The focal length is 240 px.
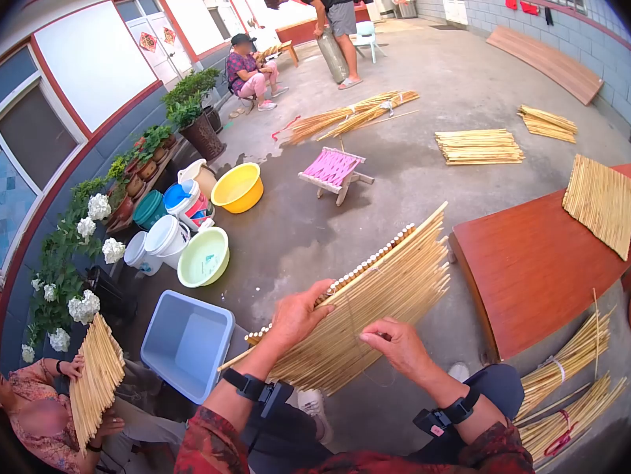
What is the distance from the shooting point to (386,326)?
33.7 centimetres

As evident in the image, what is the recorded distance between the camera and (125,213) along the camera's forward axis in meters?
1.453

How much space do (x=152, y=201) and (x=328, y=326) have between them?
1674mm

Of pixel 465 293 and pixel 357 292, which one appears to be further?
pixel 465 293

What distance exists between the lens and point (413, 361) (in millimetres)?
293

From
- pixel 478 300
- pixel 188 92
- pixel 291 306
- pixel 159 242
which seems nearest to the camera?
pixel 291 306

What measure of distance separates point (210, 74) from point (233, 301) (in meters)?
2.389

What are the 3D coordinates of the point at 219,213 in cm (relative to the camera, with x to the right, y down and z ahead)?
(-64.5, -15.4, 154.1)

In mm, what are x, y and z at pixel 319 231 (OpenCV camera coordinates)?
(17, -24, 1149)

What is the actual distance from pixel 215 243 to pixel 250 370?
113.3 centimetres

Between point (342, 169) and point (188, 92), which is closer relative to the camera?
point (342, 169)

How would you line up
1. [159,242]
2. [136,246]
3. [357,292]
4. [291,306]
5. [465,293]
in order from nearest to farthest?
[291,306], [357,292], [465,293], [159,242], [136,246]

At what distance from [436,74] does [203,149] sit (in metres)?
2.293

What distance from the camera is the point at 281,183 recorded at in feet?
4.735

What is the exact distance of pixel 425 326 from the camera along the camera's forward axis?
2.451 feet

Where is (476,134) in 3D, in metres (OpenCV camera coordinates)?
(0.935, -0.590, 1.093)

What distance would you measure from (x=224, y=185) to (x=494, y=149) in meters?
1.611

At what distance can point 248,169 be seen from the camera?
4.579 ft

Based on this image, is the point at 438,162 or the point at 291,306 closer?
the point at 291,306

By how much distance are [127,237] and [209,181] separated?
1.208m

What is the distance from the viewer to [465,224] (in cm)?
68.3

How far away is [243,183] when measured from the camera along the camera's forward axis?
137.5cm

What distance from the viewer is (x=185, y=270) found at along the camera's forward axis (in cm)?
125.9
